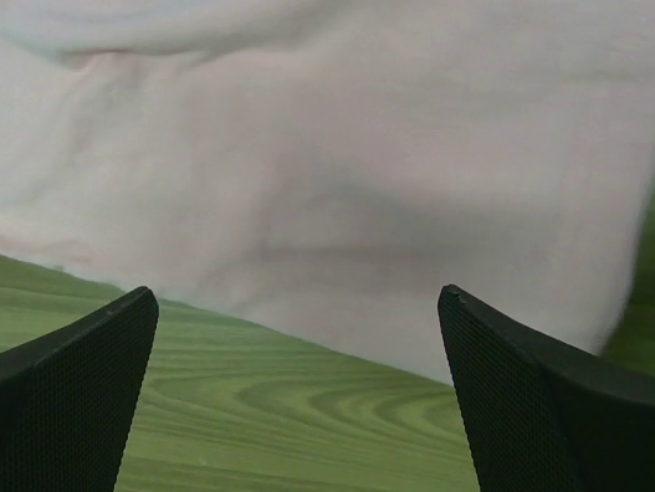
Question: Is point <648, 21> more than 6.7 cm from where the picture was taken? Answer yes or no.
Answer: Yes

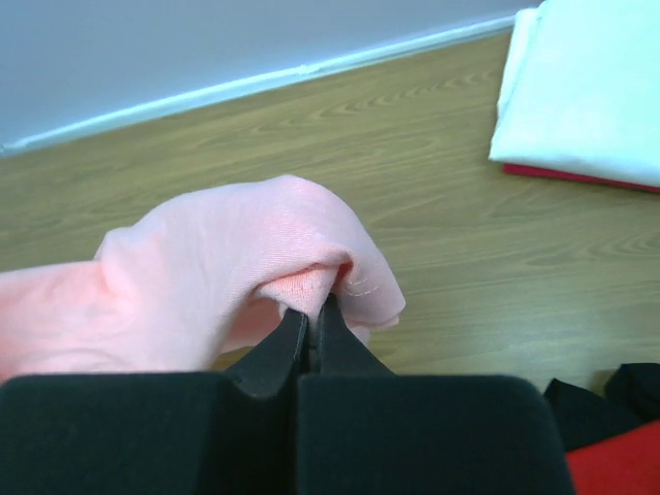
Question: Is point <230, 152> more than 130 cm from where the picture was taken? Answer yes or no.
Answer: No

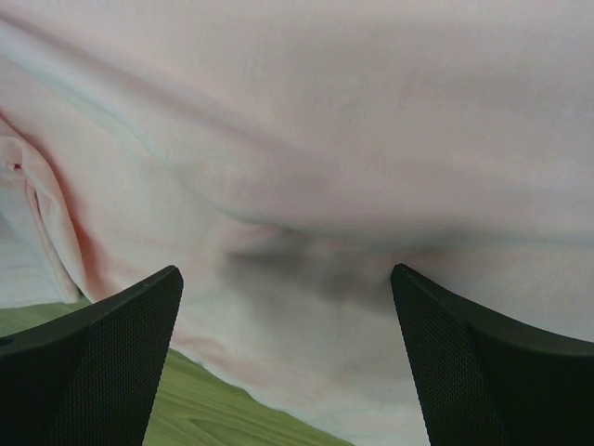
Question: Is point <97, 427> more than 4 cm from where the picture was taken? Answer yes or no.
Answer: Yes

